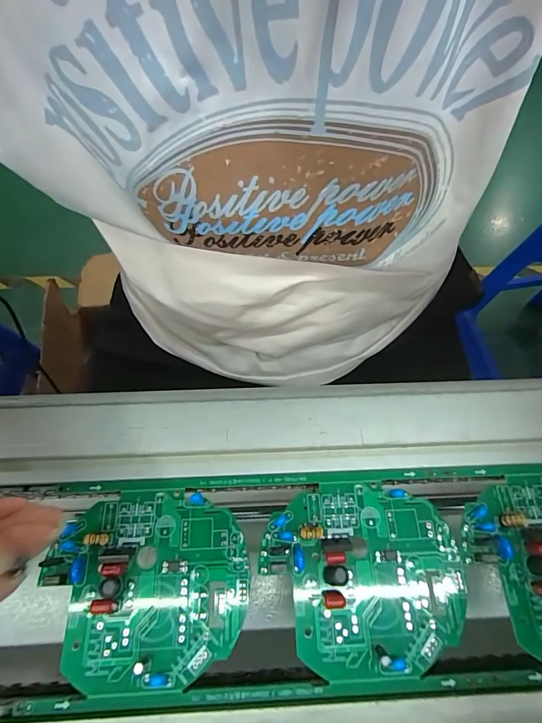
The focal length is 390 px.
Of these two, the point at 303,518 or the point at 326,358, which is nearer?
the point at 303,518

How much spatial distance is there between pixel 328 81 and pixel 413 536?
0.693 ft

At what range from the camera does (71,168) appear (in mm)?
221

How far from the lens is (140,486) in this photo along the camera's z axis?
0.684 ft

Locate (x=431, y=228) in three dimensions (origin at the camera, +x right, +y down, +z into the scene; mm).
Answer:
(92, -76, 224)

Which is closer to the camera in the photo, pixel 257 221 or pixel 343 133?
pixel 343 133

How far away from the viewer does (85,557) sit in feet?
0.630

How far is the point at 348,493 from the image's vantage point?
208 mm

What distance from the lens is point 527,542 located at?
19.5cm

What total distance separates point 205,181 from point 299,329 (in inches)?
5.70

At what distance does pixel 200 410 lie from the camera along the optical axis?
21.7cm

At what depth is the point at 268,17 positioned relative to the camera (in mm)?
147

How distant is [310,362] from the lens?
1.168 feet

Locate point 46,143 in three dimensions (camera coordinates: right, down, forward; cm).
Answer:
(-12.1, -11.7, 21.0)

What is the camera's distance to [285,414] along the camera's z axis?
0.215 meters

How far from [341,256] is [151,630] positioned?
0.216 metres

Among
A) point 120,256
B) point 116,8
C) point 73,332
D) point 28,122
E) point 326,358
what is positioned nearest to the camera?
point 116,8

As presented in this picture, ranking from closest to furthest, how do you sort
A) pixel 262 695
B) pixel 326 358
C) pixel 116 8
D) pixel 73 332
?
1. pixel 116 8
2. pixel 262 695
3. pixel 326 358
4. pixel 73 332

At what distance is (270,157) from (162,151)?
51mm

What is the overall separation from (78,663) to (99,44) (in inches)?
10.19

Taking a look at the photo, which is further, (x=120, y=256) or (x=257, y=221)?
(x=120, y=256)

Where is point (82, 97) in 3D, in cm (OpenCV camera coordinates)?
(-8.1, -11.3, 16.7)

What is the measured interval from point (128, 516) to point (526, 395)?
23.0cm
